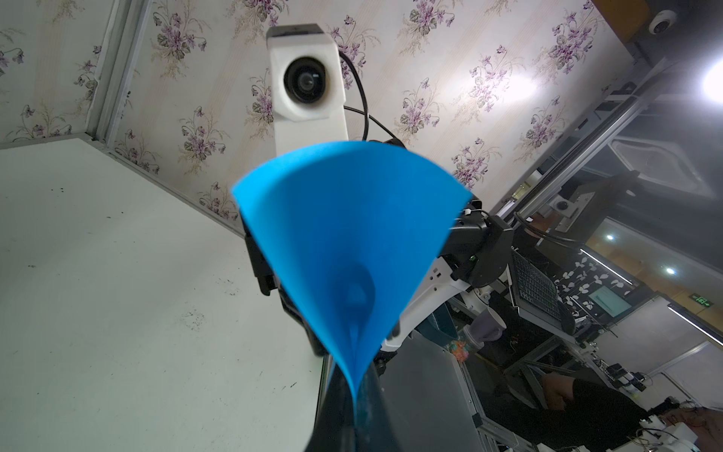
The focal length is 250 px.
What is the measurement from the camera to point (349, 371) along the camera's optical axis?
7.0 cm

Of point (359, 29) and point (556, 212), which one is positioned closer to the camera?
point (359, 29)

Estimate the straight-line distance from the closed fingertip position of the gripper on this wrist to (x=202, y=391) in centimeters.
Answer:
42.3

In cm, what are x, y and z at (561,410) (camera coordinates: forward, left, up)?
(130.4, -105.6, -90.5)

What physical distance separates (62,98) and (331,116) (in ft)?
2.556

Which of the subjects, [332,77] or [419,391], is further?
[419,391]

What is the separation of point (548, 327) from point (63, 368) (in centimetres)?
102.0

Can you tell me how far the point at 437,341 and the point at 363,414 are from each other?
38.45 inches

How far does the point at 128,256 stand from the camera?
0.463 m

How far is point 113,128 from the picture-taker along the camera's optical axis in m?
0.667

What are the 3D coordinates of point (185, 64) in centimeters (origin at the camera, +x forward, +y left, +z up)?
(62.5, 42.3, 36.5)

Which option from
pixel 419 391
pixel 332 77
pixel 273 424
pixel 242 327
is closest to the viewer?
pixel 332 77

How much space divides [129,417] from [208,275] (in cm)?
25.5

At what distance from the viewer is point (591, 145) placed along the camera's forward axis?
0.651 meters

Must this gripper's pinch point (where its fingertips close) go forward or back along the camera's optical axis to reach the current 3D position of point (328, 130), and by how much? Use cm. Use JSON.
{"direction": "forward", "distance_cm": 4.7}

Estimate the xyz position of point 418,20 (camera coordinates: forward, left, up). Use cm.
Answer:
(61.7, -15.2, 46.2)

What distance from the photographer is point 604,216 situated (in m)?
0.584

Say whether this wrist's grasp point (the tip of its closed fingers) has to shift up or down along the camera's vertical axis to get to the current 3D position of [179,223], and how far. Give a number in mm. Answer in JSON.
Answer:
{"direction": "up", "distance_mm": 50}

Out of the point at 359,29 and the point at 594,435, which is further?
the point at 594,435

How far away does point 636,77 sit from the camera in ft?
2.262

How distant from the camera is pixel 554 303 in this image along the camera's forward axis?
32.18 inches

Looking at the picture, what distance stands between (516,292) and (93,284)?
87.4cm

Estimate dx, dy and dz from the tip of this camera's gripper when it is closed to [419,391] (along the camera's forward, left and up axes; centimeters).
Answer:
(60.0, -17.3, -38.4)

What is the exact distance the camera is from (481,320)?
3.043 ft

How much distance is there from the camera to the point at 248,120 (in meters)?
0.683

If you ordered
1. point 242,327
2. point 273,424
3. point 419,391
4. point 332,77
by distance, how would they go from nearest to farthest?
1. point 332,77
2. point 273,424
3. point 242,327
4. point 419,391

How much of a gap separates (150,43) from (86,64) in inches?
5.38
